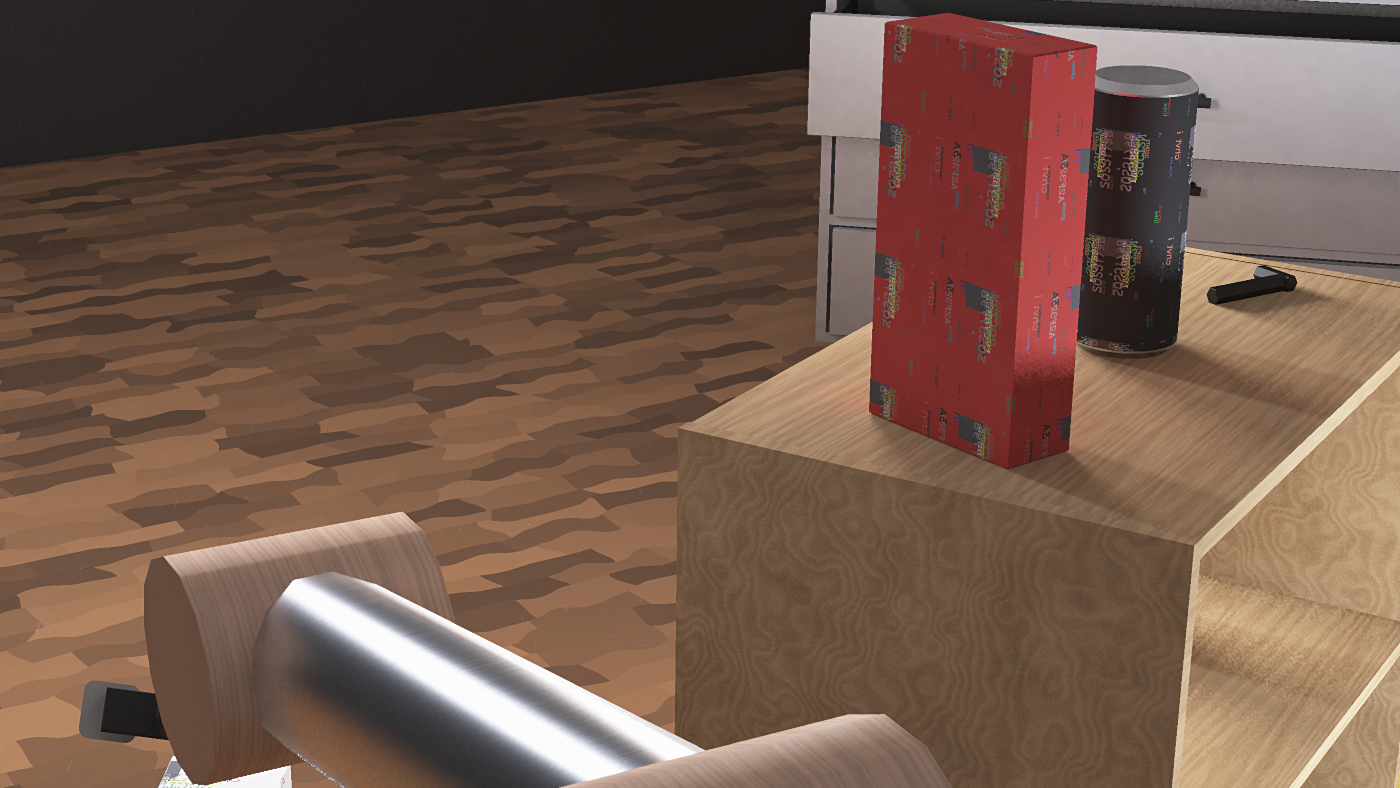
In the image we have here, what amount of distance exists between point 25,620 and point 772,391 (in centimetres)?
129.9

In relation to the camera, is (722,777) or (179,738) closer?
(722,777)

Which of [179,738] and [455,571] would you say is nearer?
[179,738]

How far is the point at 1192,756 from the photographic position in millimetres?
1154

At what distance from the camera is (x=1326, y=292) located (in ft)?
4.073

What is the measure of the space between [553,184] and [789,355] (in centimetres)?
89.3

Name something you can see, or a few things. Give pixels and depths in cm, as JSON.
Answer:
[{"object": "hex key", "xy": [1253, 287], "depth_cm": 122.8}, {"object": "box", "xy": [980, 234], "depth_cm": 97.7}]

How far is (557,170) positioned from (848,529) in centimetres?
283.6

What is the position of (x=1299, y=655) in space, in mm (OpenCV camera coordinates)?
(322, 141, 1262)

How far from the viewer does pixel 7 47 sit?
370.7cm

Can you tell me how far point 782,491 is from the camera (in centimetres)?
101.5

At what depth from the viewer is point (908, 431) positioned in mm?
1036

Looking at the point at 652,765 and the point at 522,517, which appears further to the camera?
the point at 522,517

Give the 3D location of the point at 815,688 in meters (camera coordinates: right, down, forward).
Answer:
(0.051, 0.130, 1.036)

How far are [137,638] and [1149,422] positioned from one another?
1.327 metres

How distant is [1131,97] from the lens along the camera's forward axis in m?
1.088

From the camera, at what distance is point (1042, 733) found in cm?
98.0

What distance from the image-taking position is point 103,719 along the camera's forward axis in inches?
46.15
